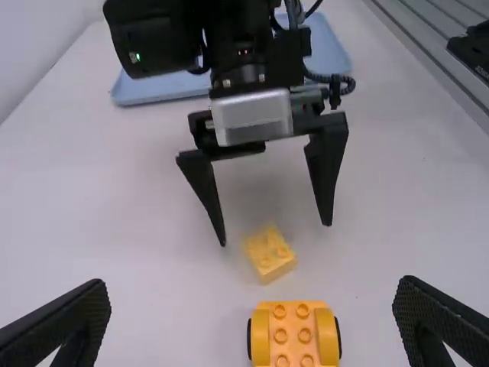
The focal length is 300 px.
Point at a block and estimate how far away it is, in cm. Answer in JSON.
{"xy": [272, 258], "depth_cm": 24.4}
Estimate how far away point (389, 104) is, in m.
0.397
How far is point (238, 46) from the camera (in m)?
0.191
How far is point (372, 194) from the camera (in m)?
0.297
